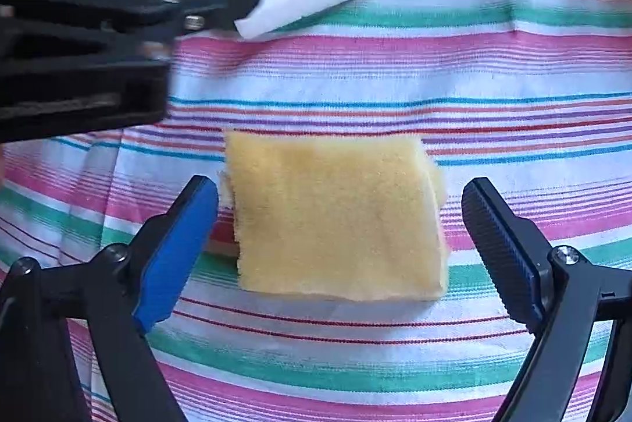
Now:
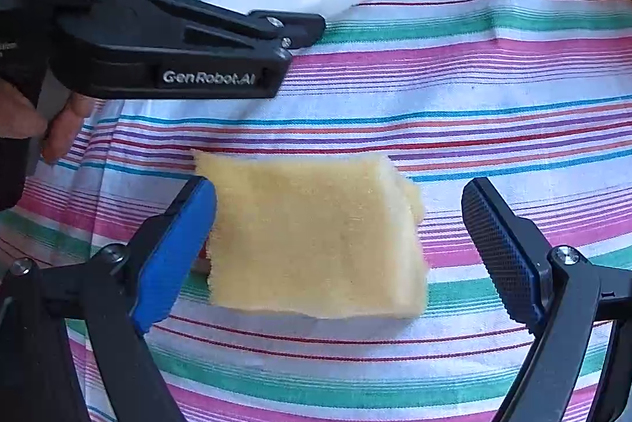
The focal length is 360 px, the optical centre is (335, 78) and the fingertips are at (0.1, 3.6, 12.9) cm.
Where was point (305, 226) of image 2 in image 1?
[335, 208]
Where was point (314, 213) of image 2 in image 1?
[345, 195]
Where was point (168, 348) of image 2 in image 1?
[183, 334]
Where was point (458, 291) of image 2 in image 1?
[478, 274]
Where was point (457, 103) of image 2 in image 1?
[478, 91]
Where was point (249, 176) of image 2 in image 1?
[279, 158]
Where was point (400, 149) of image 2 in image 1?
[422, 134]
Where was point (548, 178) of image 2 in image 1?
[562, 167]
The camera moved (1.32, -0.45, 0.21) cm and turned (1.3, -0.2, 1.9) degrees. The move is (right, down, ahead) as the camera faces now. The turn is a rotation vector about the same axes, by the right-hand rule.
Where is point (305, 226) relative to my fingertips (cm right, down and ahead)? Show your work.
Match in image 1: (335, 208)
Lens distortion: small
With the camera's turn undone = (335, 208) rotated by (-1.3, 0.2, -1.9) degrees = (341, 217)
Parallax in x = 341 - 305 = 36 px
Pixels from centre = 341 - 335 = 6 px
Depth = (focal length · move right - pixels from centre · move ahead) / parallax = (360 · 1.32 - 6 · 0.21) / 36 = (475.2 - 1.26) / 36 = 473.94 / 36 = 13.2 cm
Right of the camera ≈ -1.2 cm
Down from the camera ≈ 5.7 cm
From the fingertips = (right, down, depth) - fingertips = (-1.2, 5.7, 13.2) - (0.1, 3.6, 12.9) = (-1.3, 2.1, 0.3) cm
Between the fingers? no
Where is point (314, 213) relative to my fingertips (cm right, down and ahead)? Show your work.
Match in image 1: (345, 195)
Lens distortion: small
With the camera's turn undone = (345, 195) rotated by (-1.3, 0.2, -1.9) degrees = (350, 204)
Parallax in x = 350 - 314 = 36 px
Pixels from centre = 350 - 335 = 15 px
Depth = (focal length · move right - pixels from centre · move ahead) / parallax = (360 · 1.32 - 15 · 0.21) / 36 = (475.2 - 3.15) / 36 = 472.05 / 36 = 13.1 cm
Right of the camera ≈ -0.8 cm
Down from the camera ≈ 5.1 cm
From the fingertips = (right, down, depth) - fingertips = (-0.8, 5.1, 13.1) - (0.1, 3.6, 12.9) = (-0.9, 1.5, 0.2) cm
Between the fingers? maybe
